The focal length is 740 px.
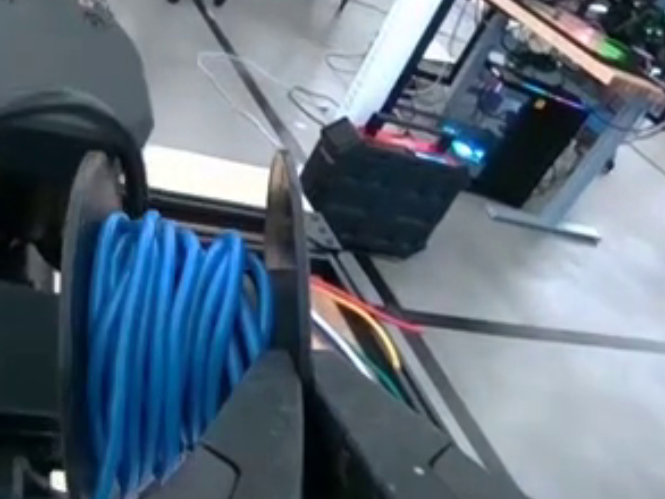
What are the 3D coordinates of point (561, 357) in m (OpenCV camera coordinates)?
(0.753, 0.363, 2.567)

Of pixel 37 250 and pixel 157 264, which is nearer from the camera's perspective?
pixel 157 264

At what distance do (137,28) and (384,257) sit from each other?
1594 millimetres

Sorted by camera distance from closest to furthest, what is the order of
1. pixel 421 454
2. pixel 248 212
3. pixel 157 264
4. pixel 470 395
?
pixel 421 454 < pixel 157 264 < pixel 248 212 < pixel 470 395

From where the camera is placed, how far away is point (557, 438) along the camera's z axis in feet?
7.060

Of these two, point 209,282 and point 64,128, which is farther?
point 64,128

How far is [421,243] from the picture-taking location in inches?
102.90

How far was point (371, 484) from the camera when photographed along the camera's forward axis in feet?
0.224

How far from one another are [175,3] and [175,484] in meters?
3.955

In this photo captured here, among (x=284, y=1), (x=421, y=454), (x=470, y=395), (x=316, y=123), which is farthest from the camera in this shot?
(x=284, y=1)

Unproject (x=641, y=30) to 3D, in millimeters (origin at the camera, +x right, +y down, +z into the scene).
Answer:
(1315, -948, 3368)

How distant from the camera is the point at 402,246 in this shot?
2.581 meters

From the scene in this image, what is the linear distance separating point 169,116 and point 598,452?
179.7cm

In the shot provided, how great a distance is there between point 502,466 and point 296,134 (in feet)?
5.339

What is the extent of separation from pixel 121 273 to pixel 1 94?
9.3 cm

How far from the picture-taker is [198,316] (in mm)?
116

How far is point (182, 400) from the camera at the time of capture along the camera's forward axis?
11.5cm

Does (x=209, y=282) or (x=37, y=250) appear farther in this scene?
(x=37, y=250)

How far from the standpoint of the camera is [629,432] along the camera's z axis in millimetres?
2372

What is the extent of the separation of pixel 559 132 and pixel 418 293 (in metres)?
1.337

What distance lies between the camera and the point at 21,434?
0.191m

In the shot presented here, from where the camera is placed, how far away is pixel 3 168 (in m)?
0.194

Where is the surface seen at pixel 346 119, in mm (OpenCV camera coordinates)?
(32, -409, 2321)
